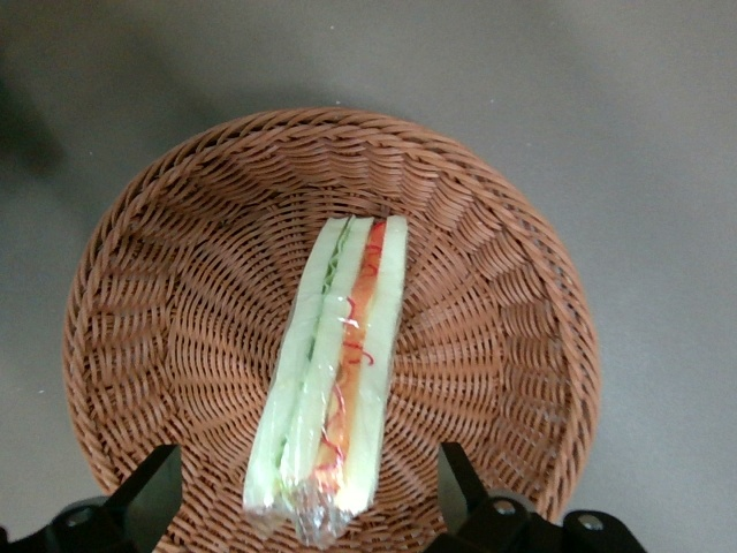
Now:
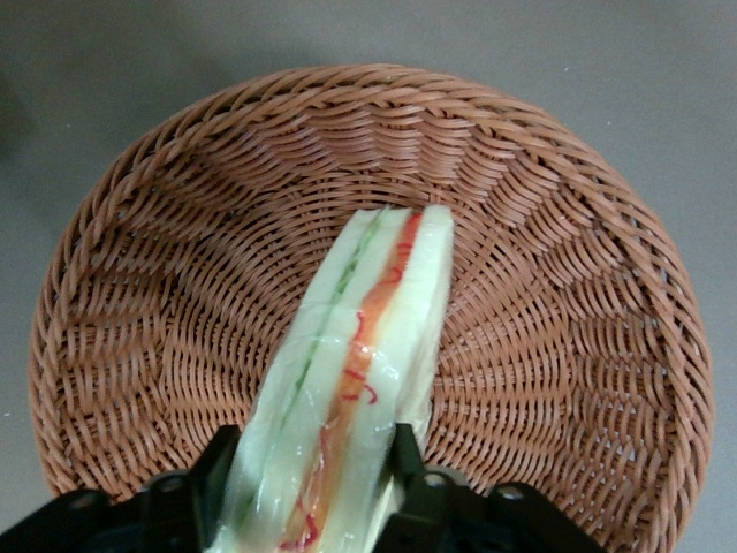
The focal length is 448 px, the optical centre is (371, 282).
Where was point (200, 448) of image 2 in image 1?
[200, 418]
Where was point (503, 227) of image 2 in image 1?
[442, 231]
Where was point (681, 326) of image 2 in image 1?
[573, 310]
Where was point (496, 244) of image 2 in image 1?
[436, 245]
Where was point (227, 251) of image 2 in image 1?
[219, 253]
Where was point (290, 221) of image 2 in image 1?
[269, 228]
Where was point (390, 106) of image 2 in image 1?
[339, 139]
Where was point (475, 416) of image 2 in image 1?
[421, 387]
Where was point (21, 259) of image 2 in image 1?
[53, 262]
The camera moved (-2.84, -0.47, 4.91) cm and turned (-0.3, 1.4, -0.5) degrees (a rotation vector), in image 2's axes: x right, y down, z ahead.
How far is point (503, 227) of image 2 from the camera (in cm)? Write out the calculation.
In image 1: (442, 231)
Lens distortion: small
Corrected for the turn = (442, 231) rotated by (0.3, -1.4, 0.5) degrees = (431, 229)
Disparity in x = 431 − 503 = -72 px
Pixels from centre = 431 − 371 = 60 px
Depth = (focal length × move right − pixels from centre × move ahead) / disparity = (448 × (-2.84) − 60 × 4.91) / (-72) = (-1272.32 − 294.6) / (-72) = -1566.92 / (-72) = 21.8 cm
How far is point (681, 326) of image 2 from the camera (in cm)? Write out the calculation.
In image 1: (573, 310)
Lens distortion: small
Corrected for the turn = (573, 310) rotated by (0.3, -1.4, 0.5) degrees = (560, 309)
Disparity in x = 560 − 681 = -121 px
Pixels from centre = 560 − 371 = 189 px
Depth = (focal length × move right − pixels from centre × move ahead) / disparity = (448 × (-2.84) − 189 × 4.91) / (-121) = (-1272.32 − 927.99) / (-121) = -2200.31 / (-121) = 18.2 cm
